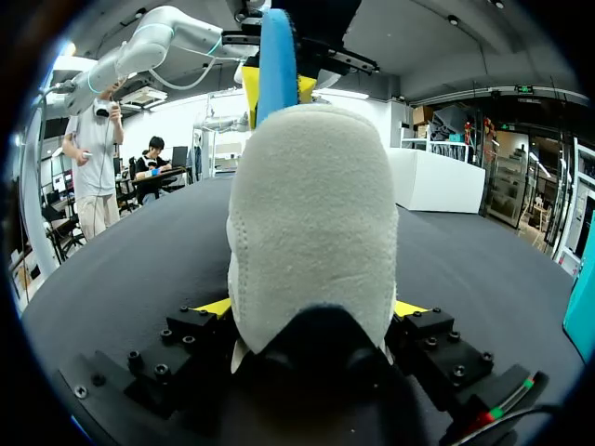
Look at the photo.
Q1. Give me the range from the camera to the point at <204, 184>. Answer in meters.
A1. 0.653 meters.

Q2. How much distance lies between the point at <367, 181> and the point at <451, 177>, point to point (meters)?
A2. 0.475 meters or so.

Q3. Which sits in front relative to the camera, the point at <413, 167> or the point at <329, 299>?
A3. The point at <329, 299> is nearer the lens.

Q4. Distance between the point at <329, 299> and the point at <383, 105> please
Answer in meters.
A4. Looks like 5.553 meters.

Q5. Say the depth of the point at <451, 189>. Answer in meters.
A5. The camera is 0.398 meters from the point at <451, 189>.

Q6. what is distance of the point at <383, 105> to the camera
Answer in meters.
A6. Roughly 4.140 meters from the viewpoint.

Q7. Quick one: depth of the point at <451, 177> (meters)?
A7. 0.385 meters.

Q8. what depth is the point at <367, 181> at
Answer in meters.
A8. It's about 0.062 meters away.

